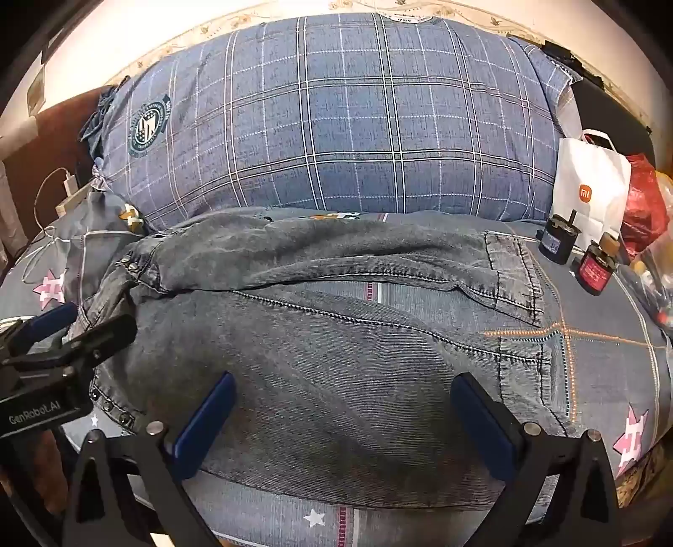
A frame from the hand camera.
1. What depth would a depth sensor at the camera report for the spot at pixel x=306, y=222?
30.0cm.
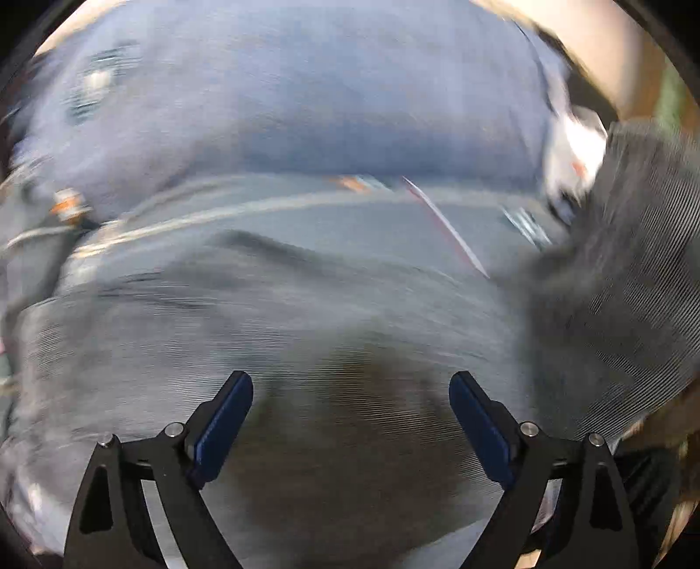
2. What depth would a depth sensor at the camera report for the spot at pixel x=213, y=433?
7.1cm.
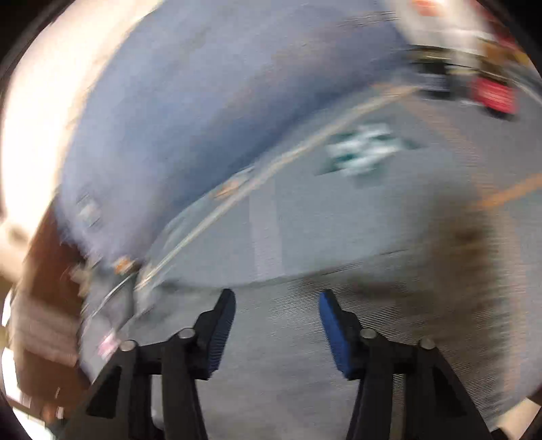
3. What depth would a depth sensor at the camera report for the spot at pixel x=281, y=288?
19.9cm.
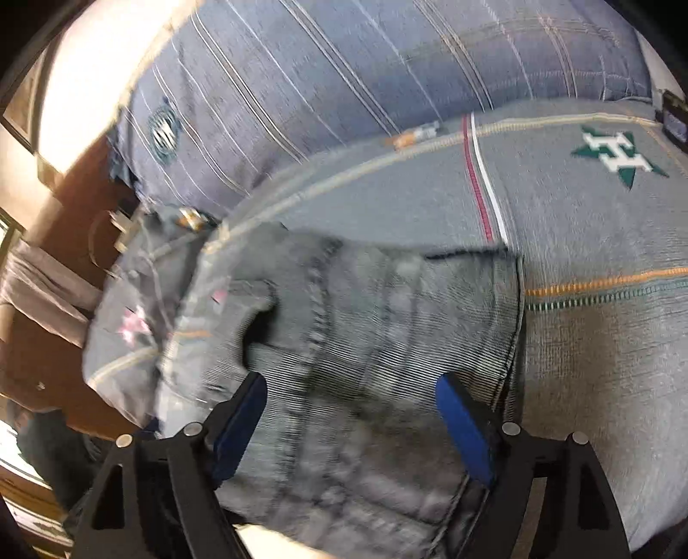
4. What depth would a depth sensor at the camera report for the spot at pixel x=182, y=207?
51.4cm.
